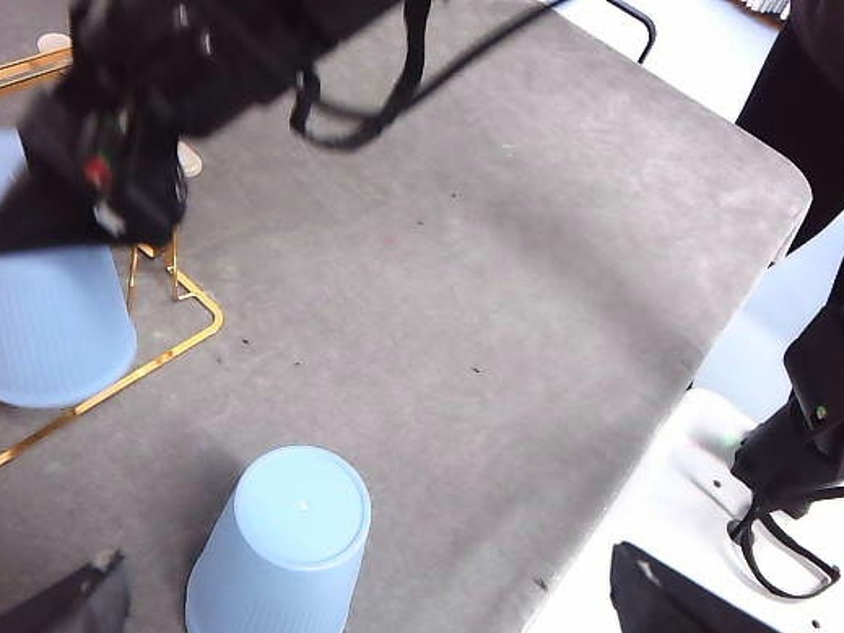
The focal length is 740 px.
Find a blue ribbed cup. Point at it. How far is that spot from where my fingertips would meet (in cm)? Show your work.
Where the fingertips would meet: at (377, 569), depth ≈ 12.3 cm
Blue ribbed cup: at (274, 576), depth ≈ 28.4 cm
Ahead = object depth - fingertip depth = 28.4 - 12.3 = 16.1 cm
Right of the fingertips ≈ -3.9 cm
Down from the fingertips ≈ 4.2 cm
Distance = sqrt(ahead^2 + right^2 + down^2) = sqrt(16.1^2 + (-3.9)^2 + 4.2^2) = 17.1 cm
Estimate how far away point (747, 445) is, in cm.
52.7
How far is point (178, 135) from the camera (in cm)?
29.2
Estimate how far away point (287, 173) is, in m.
0.61
